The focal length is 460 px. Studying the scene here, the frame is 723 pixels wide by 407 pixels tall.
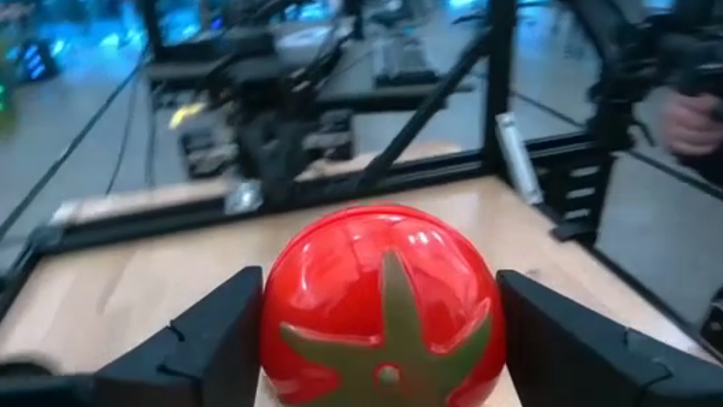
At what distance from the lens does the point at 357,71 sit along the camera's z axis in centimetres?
121.6

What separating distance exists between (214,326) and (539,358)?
6.1 centimetres

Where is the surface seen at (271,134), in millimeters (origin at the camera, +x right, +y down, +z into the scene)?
(-91, -70, 465)

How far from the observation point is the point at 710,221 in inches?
84.29

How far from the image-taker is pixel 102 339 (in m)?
0.503

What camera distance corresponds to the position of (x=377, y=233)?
95 mm

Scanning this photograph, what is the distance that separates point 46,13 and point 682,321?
574.0 centimetres

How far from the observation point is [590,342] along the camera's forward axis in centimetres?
7.3

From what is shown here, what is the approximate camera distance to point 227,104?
473 millimetres

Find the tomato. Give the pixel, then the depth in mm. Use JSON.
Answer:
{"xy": [383, 332], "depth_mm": 84}

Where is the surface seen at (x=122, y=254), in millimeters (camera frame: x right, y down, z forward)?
(-346, 74, 652)

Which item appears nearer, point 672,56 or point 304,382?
point 304,382

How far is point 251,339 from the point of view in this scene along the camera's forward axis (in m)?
0.086

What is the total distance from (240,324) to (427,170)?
0.726m

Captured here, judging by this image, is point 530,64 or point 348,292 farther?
point 530,64

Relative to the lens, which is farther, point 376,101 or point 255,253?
point 376,101

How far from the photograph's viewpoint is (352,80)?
3.781 ft

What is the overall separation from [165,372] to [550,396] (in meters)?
0.068
